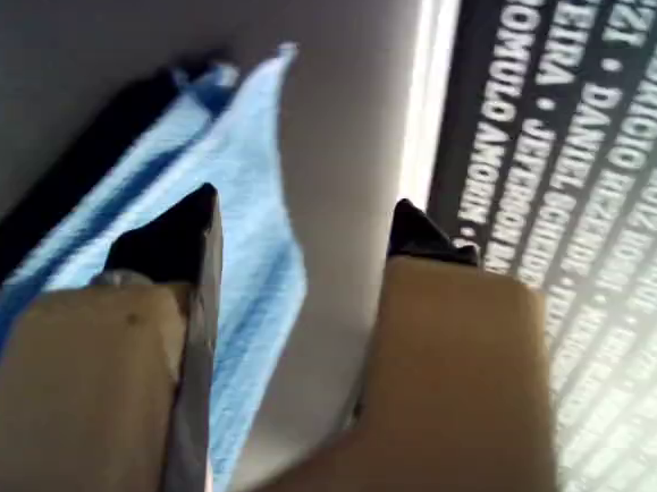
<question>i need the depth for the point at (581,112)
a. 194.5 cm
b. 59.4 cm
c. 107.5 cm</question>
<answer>b</answer>
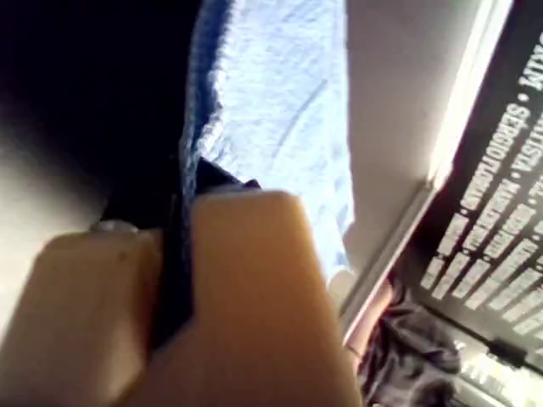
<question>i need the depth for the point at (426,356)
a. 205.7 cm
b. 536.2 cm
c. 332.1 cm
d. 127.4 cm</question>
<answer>d</answer>
